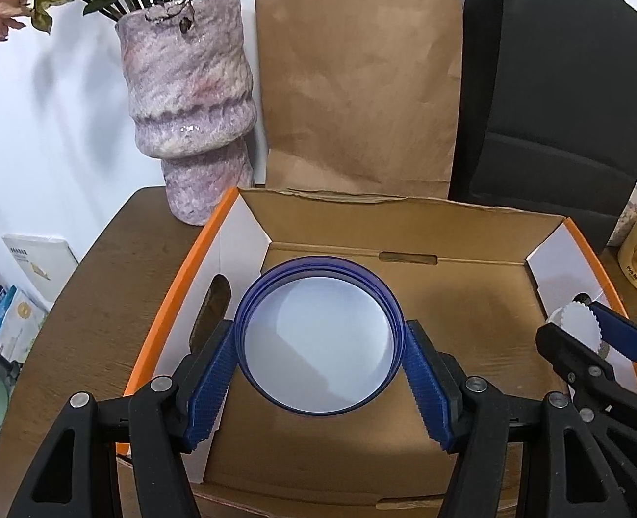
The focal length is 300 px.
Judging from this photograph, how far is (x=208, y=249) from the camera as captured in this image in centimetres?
20.0

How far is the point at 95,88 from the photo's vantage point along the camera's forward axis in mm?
297

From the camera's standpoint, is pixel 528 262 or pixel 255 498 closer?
pixel 255 498

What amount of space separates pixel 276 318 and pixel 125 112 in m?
0.402

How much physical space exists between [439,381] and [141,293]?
27.0 cm

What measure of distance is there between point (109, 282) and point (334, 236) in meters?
0.237

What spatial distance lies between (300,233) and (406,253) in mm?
103

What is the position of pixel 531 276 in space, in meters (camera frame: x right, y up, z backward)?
(0.222, -0.021, -0.258)

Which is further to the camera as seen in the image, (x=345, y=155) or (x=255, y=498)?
(x=345, y=155)

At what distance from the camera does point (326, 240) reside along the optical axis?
280mm

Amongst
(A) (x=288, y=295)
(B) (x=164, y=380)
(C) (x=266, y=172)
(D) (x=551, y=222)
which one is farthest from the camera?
(C) (x=266, y=172)

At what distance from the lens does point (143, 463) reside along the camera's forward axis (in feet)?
0.140

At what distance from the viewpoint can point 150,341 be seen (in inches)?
5.50

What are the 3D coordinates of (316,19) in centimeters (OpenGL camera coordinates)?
(-0.2, 21.8, -21.3)

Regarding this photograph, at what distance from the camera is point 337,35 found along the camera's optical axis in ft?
0.718

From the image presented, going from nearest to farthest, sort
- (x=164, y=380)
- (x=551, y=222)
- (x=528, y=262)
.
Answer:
(x=164, y=380) < (x=551, y=222) < (x=528, y=262)

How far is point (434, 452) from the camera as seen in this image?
0.157m

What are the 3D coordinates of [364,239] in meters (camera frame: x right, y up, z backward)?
(0.042, 0.018, -0.275)

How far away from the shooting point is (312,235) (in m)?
0.278

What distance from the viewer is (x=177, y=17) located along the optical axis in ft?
0.511

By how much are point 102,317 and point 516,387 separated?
36.3 cm

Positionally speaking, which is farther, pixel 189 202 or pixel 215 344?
pixel 189 202

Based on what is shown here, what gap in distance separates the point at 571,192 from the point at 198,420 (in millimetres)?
368
